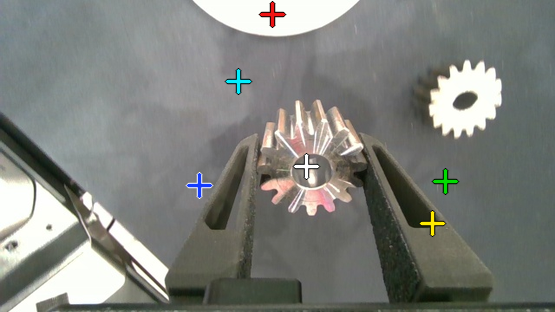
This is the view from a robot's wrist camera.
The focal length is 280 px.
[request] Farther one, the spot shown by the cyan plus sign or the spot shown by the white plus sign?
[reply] The spot shown by the cyan plus sign
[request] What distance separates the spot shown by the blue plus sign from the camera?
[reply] ~21.3 centimetres
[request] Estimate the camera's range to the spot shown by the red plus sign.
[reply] ~16.4 centimetres
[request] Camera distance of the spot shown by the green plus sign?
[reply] ~20.8 centimetres
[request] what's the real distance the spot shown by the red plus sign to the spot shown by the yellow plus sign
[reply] ~14.1 centimetres
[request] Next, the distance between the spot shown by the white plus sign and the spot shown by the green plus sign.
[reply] ~14.9 centimetres
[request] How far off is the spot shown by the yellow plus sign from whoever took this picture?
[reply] ~7.9 centimetres
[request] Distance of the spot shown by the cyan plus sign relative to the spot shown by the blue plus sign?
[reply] ~8.3 centimetres
